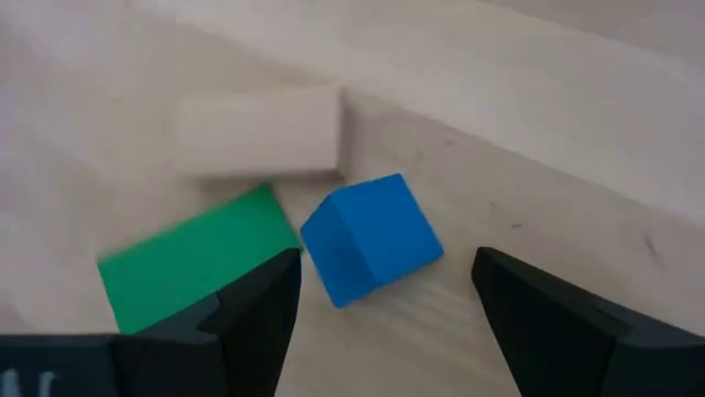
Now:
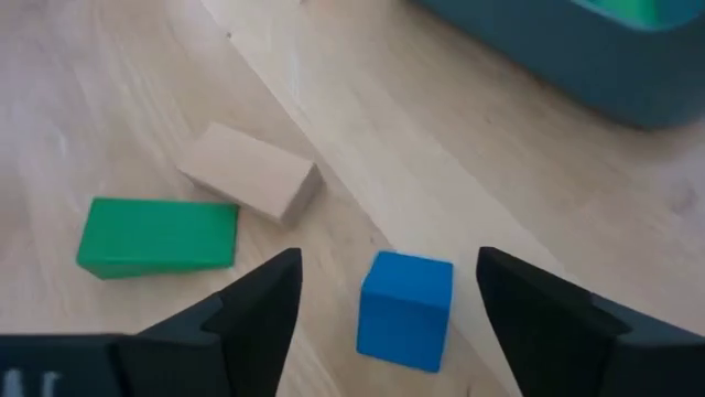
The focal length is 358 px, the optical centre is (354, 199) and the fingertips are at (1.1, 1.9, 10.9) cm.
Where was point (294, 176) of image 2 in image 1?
[325, 116]
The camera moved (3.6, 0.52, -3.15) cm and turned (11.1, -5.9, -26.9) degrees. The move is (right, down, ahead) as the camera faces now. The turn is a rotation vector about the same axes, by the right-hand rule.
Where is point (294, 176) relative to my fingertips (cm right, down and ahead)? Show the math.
Match in image 1: (325, 116)
Lens distortion: small
Corrected for the turn = (325, 116) rotated by (-11.1, 5.9, 26.9) degrees = (385, 189)
Shift in x = 385 - 294 = 91 px
Pixels from centre = 385 - 354 = 31 px
Depth = (focal length * move right - pixels from centre * move ahead) / shift = (358 * 3.6 - 31 * (-3.15)) / 91 = (1288.8 - (-97.65)) / 91 = 1386.45 / 91 = 15.2 cm
Right of the camera = (x - centre x) * depth / focal length = (294 - 354) * 15.2 / 358 = -2.5 cm
Down from the camera = (y - centre y) * depth / focal length = (176 - 199) * 15.2 / 358 = -1.0 cm
From the fingertips = (right, down, depth) - fingertips = (-2.5, -1.0, 15.2) - (1.1, 1.9, 10.9) = (-3.6, -2.9, 4.3) cm
Between the fingers? no
